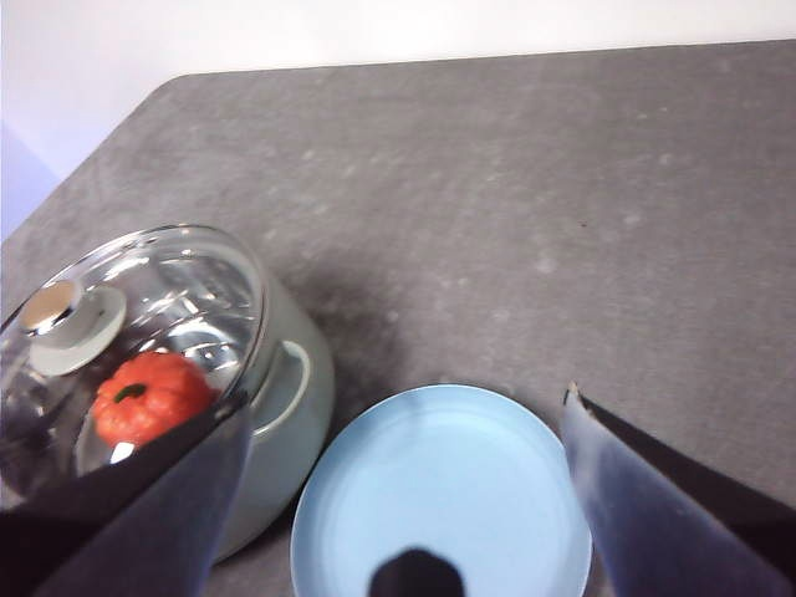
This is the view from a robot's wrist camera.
Q1. How much space is there between your fingertips and the plate at pixel 460,486? (Unit: meters) Just the number.
A1. 0.291

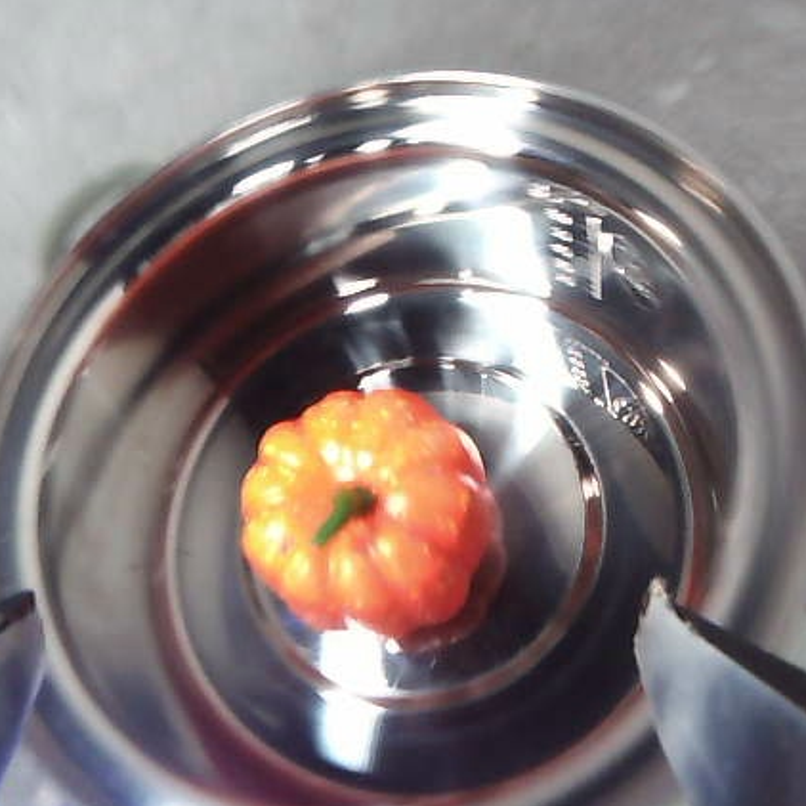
Q2. How much space is there between your fingertips and the pumpkin at pixel 369,510? (Unit: meters) Just the number.
A2. 0.119

